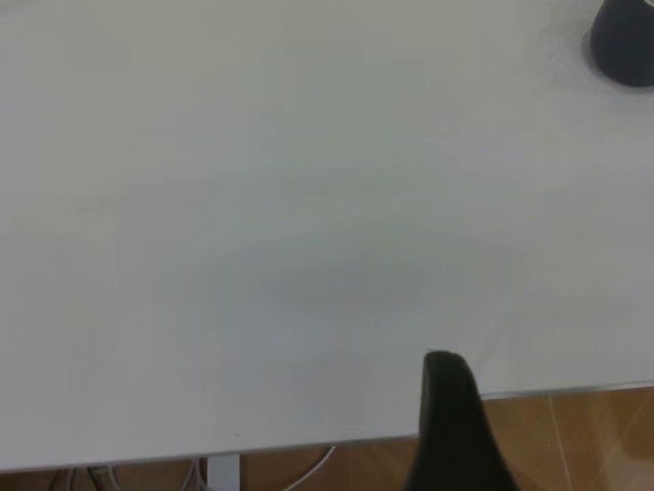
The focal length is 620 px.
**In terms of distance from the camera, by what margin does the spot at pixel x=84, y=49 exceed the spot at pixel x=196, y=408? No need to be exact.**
16 cm

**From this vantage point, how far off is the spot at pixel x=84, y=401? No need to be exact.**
45 cm

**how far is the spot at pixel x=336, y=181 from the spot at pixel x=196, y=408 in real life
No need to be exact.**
22 cm

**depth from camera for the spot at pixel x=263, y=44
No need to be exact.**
61 cm

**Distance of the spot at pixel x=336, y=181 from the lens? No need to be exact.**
53 cm

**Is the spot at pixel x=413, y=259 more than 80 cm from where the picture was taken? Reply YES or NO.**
NO

